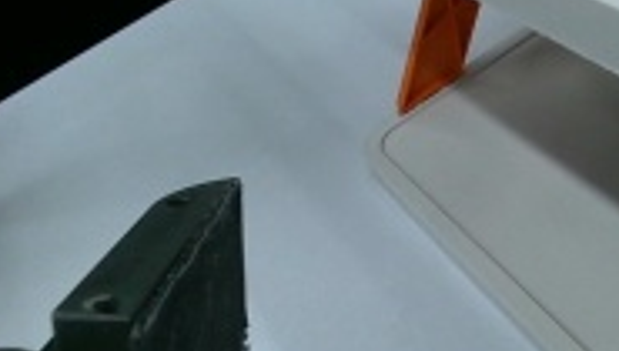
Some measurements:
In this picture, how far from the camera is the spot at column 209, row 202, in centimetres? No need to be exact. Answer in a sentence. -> The camera is separated from the spot at column 209, row 202 by 9 centimetres.
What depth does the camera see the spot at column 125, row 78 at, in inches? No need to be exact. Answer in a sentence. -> The camera is separated from the spot at column 125, row 78 by 22 inches.
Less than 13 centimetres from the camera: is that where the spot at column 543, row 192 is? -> no
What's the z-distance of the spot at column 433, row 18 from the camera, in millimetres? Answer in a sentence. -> The spot at column 433, row 18 lies at roughly 351 millimetres from the camera.
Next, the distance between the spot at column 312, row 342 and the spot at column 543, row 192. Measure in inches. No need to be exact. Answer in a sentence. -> From the spot at column 312, row 342 to the spot at column 543, row 192 it is 5 inches.
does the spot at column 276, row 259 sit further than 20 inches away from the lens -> no
